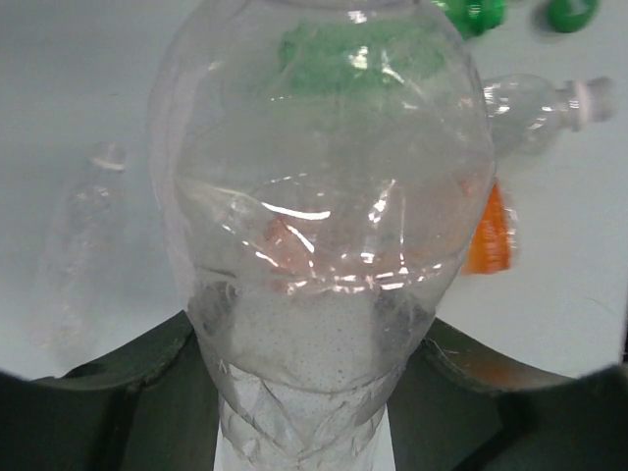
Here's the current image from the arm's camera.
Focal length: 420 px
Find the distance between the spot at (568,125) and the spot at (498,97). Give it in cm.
5 centimeters
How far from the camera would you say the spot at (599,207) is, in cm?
It's roughly 29 centimeters from the lens.
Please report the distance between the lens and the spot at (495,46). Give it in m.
I'd estimate 0.31 meters.
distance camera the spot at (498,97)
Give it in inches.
Maybe 11 inches.
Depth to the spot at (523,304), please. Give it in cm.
That's 31 centimeters.
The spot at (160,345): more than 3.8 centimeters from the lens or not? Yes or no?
Yes.
